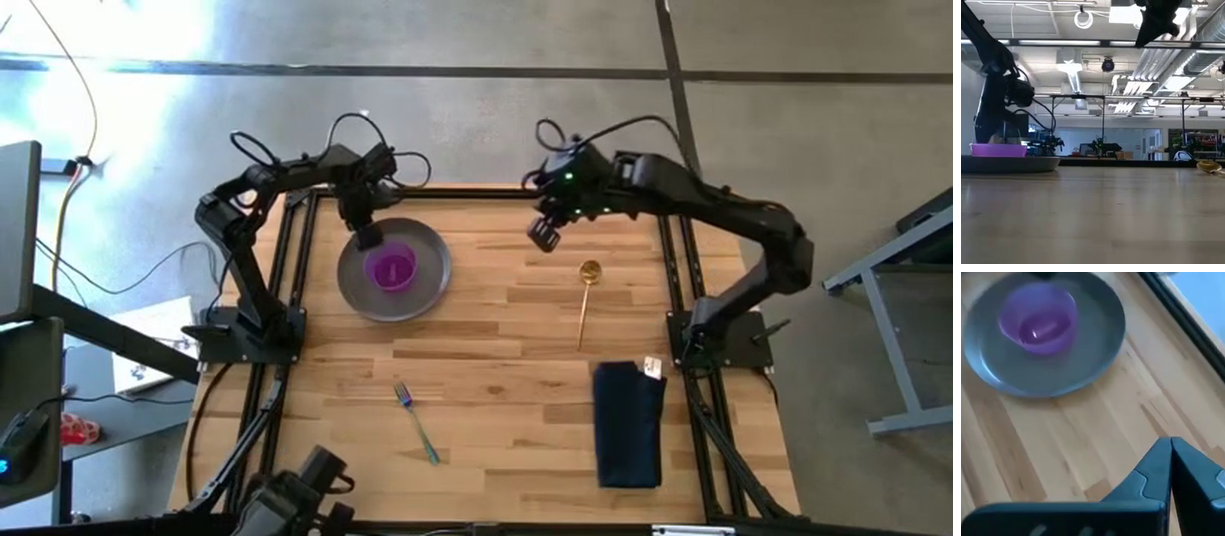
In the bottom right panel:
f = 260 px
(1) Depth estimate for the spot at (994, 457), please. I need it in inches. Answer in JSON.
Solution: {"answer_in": 16.2}
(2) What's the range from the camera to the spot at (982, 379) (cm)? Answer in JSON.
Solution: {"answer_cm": 44.4}
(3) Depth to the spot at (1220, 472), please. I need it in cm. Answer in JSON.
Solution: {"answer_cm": 6.8}
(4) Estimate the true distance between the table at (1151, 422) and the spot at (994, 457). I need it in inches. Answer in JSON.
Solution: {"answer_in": 9.2}
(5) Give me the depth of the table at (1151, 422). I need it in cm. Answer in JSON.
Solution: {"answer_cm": 39.8}
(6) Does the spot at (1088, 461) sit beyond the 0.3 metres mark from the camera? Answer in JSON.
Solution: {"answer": true}
